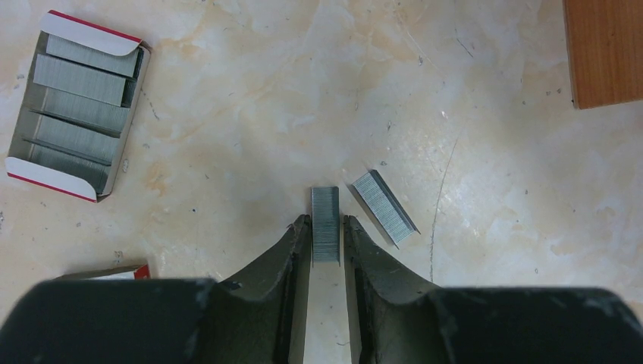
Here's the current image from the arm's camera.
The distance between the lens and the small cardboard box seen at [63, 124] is 138 mm.
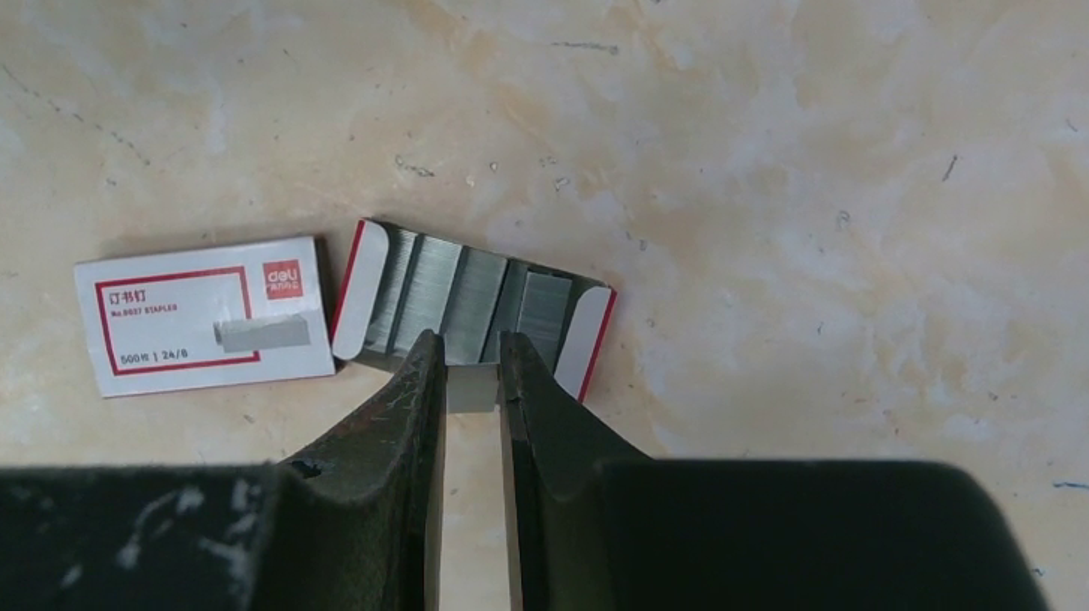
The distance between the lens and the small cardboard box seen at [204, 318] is 175 mm.
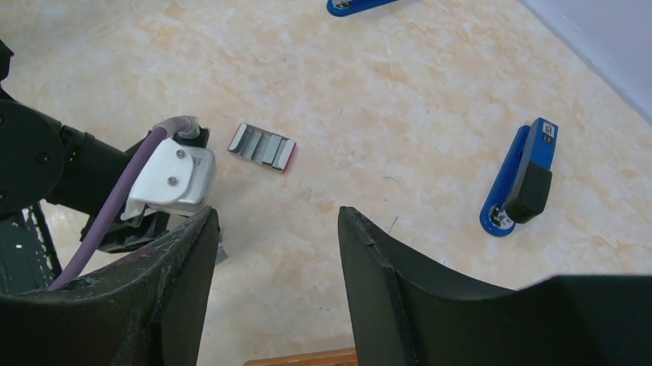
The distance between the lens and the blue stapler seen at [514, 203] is 366 mm.
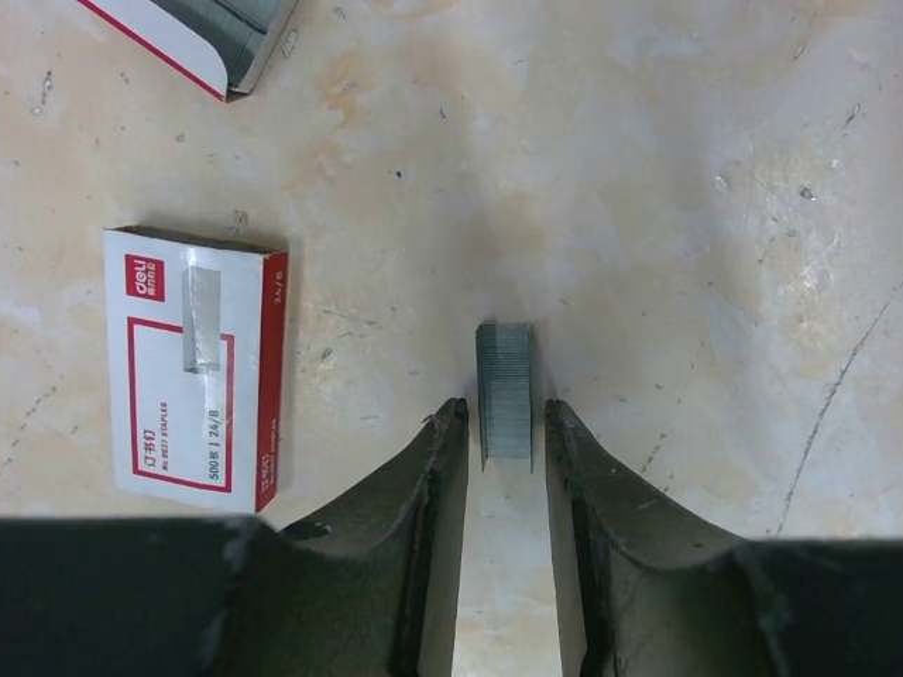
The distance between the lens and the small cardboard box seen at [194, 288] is 140 mm.
